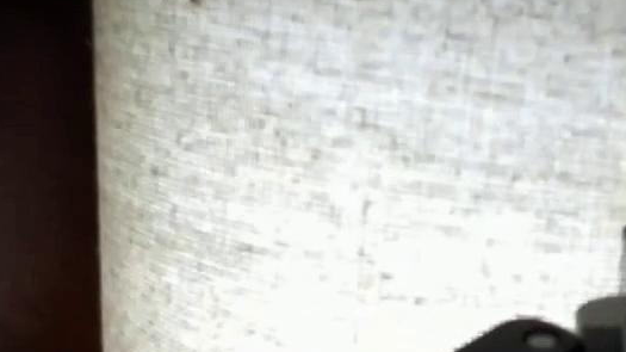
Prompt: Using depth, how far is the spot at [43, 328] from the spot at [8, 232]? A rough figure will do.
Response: about 4 centimetres

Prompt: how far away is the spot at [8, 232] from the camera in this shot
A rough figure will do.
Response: about 34 centimetres

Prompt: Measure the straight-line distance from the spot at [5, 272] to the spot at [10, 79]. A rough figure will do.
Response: about 7 centimetres

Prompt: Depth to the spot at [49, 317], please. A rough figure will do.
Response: about 35 centimetres

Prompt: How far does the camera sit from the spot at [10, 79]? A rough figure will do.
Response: about 34 centimetres

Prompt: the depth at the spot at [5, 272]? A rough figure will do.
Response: about 34 centimetres

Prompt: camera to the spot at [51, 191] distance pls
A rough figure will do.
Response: about 35 centimetres

